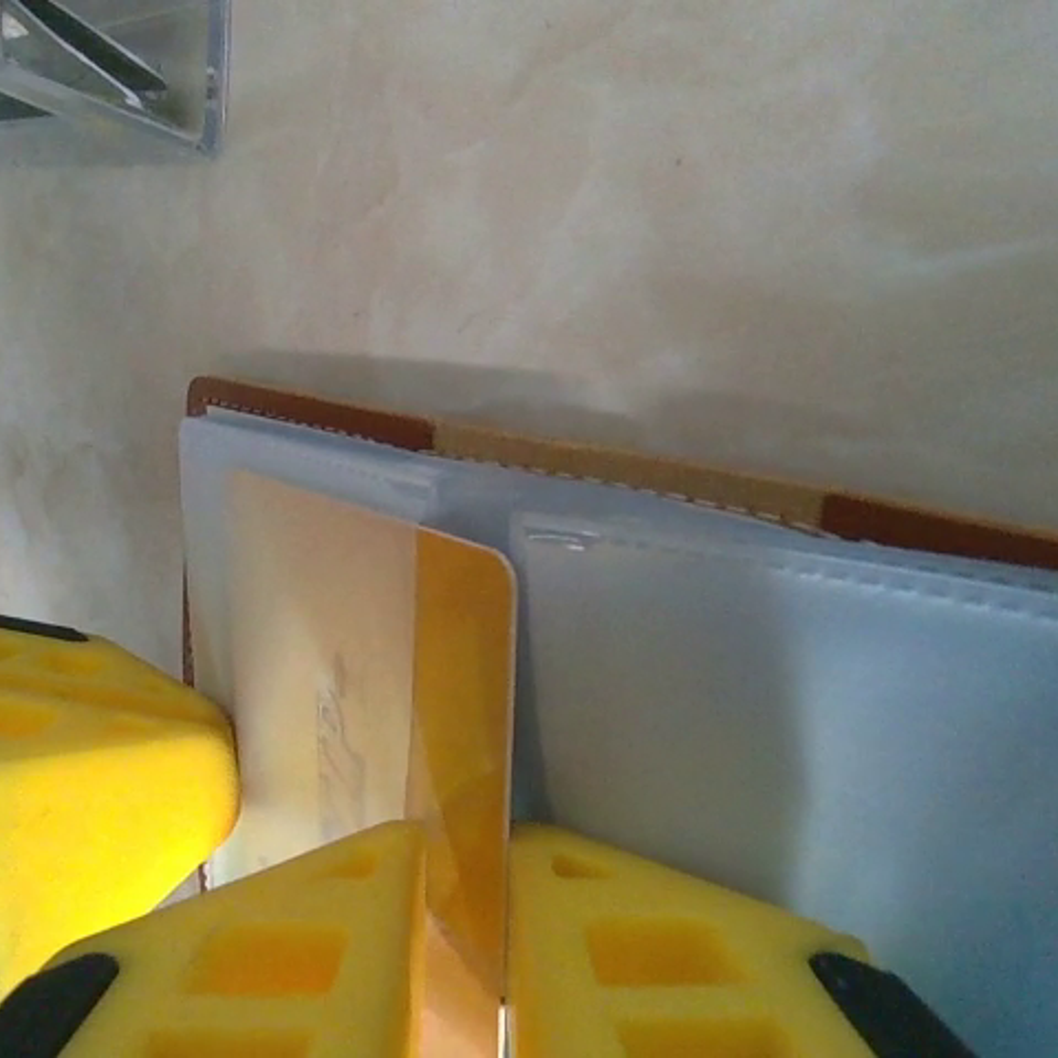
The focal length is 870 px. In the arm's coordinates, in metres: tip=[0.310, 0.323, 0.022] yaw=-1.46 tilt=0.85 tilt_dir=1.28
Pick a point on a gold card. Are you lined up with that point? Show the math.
Gold card: at (461, 664)
Going straight down, the gripper lands at: (469, 866)
Gap right in the image ≈ 0.002 m
Gap up in the image ≈ 0.023 m
Image right, in the arm's axes = (cos(yaw), sin(yaw)) = (cos(-1.46), sin(-1.46)) = (0.111, -0.994)
Image up, in the arm's axes = (-sin(yaw), cos(yaw)) = (0.994, 0.111)
Move = gap right × image right + gap up × image up = 0.002 × (0.111, -0.994) + 0.023 × (0.994, 0.111) = (0.023, 0.001) m
Goal = tip + move = (0.310, 0.323) + (0.023, 0.001) = (0.333, 0.324) m
Length of the move = √(0.023² + 0.001²) = 0.023 m
Lined up (within 0.02 m)? 0.023 ≥ 0.02, so no
